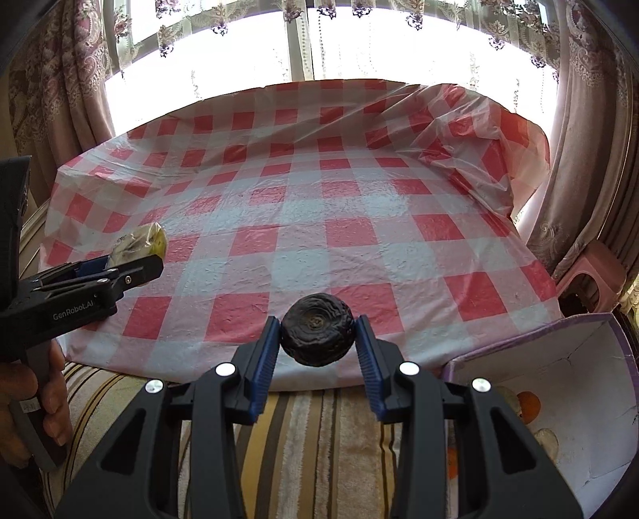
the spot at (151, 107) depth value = 56.0 centimeters
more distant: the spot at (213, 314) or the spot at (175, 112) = the spot at (175, 112)
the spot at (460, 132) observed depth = 31.6 centimeters
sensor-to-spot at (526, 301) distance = 18.7 centimeters
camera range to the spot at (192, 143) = 52.8 centimeters
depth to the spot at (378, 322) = 19.7 centimeters
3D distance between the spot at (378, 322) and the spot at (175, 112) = 72.9 centimeters
